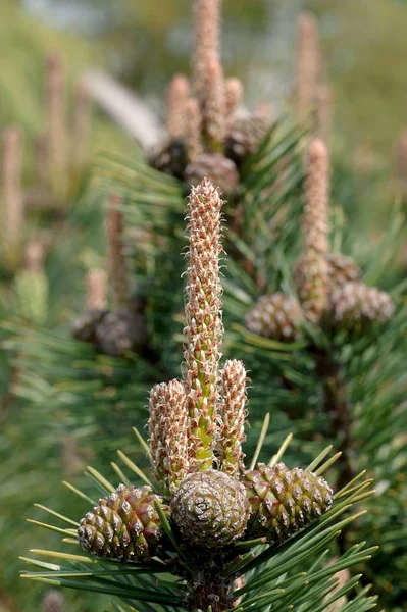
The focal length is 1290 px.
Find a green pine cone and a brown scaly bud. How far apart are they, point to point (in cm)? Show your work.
Green pine cone: pixel (122, 525), depth: about 45.1 cm
Brown scaly bud: pixel (202, 319), depth: about 44.8 cm
Gap across the image: about 7.8 cm
Depth gap = 45.1 - 44.8 = 0.3 cm
Straight-line distance = sqrt(gap across the image^2 + depth gap^2) = sqrt(7.8^2 + 0.3^2) = 7.8 cm
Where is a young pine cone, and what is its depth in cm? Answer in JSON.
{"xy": [284, 501], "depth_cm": 45.3}
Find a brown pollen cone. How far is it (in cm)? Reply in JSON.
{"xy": [314, 237], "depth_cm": 66.9}
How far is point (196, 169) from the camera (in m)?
0.683
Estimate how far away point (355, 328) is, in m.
0.660
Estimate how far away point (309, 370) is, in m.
0.693
